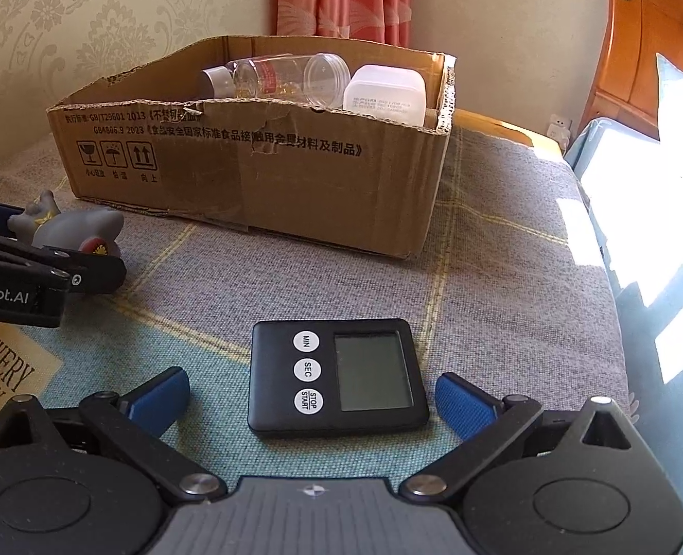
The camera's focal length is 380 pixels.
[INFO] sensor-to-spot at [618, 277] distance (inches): 26.4
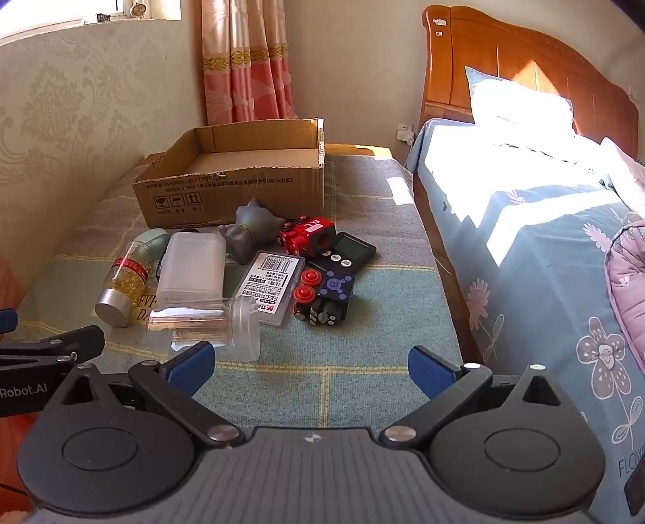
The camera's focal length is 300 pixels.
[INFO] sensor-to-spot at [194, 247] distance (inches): 11.4
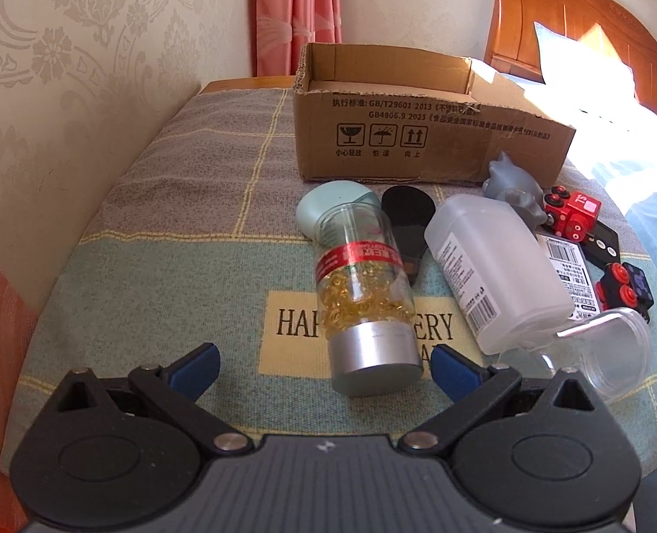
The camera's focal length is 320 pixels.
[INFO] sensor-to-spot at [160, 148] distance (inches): 11.3
